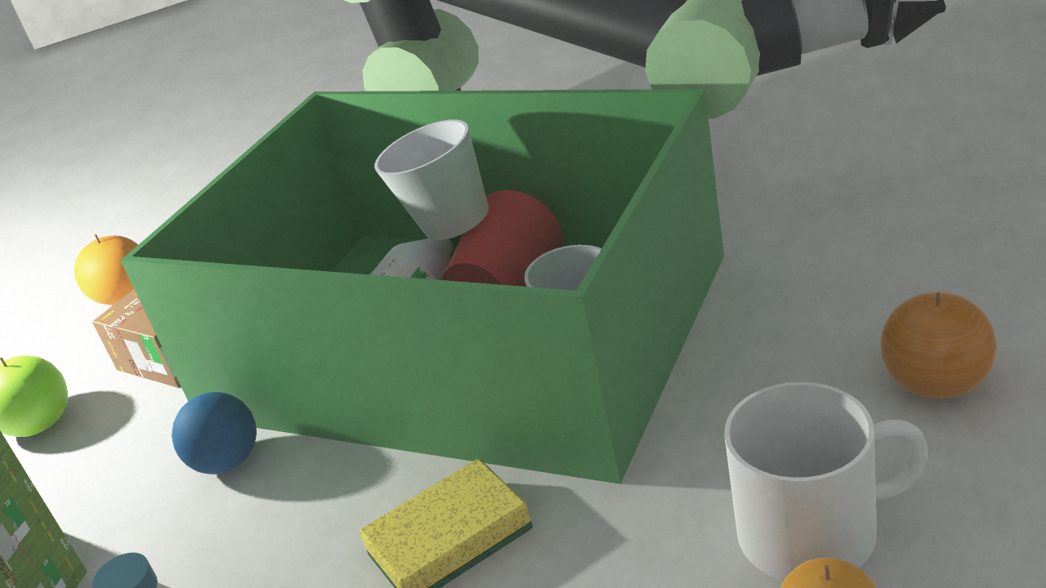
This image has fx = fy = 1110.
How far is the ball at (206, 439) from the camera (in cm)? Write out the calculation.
Physical span ≈ 6.4 cm
Opposite edges: (184, 462), (243, 403)
Apparent span = √((243 - 184)² + (462 - 403)²) = 83 px
Depth = focal length · physical span / apparent span = 1110 · 6.4 / 83 = 85.6 cm
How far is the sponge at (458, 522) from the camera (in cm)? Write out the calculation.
Physical span ≈ 10.7 cm
Opposite edges: (380, 570), (512, 490)
Apparent span = √((512 - 380)² + (570 - 490)²) = 154 px
Depth = focal length · physical span / apparent span = 1110 · 10.7 / 154 = 77.1 cm
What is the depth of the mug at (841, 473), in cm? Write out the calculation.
Physical span ≈ 12.9 cm
Opposite edges: (732, 488), (925, 463)
Apparent span = √((925 - 732)² + (488 - 463)²) = 195 px
Depth = focal length · physical span / apparent span = 1110 · 12.9 / 195 = 73.4 cm
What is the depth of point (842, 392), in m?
0.71
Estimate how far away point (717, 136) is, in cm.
121.8
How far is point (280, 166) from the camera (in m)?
1.05
